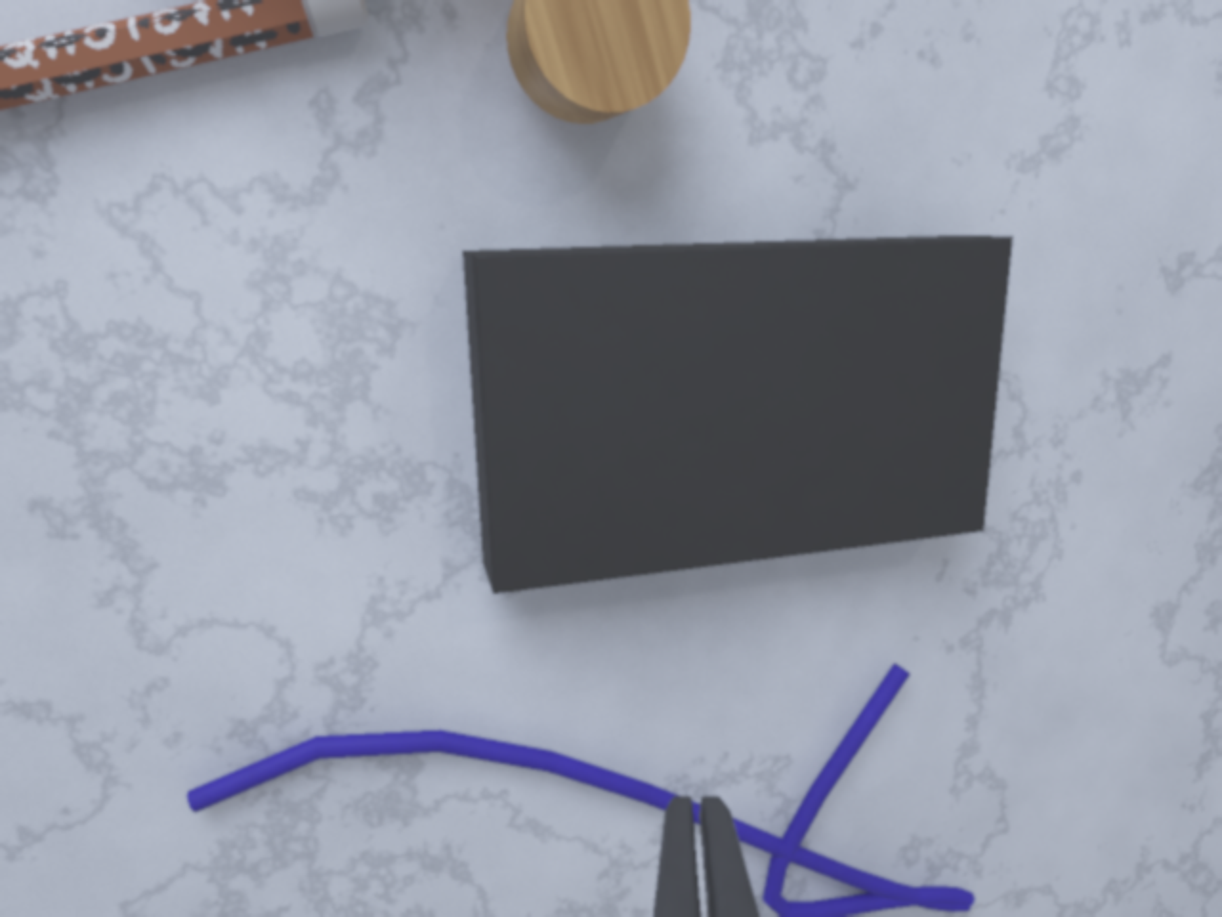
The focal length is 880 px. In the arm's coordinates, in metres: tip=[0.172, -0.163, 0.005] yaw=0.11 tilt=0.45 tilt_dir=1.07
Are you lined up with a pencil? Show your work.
Pencil: pixel (163, 42)
Spot straight below the gripper: (546, 540)
Error right in the picture ≈ -0.066 m
Error up in the picture ≈ 0.099 m
Picture right, in the arm's axes = (cos(yaw), sin(yaw)) = (cos(0.11), sin(0.11)) = (0.994, 0.110)
Picture up, in the arm's axes = (-sin(yaw), cos(yaw)) = (-0.110, 0.994)
Move = error right × picture right + error up × picture up = -0.066 × (0.994, 0.110) + 0.099 × (-0.110, 0.994) = (-0.076, 0.091) m
Target = tip + move = (0.172, -0.163) + (-0.076, 0.091) = (0.096, -0.072) m
Distance to move = √((-0.076)² + 0.091²) = 0.119 m
Lined up (within 0.02 m)? 0.119 ≥ 0.02, so no
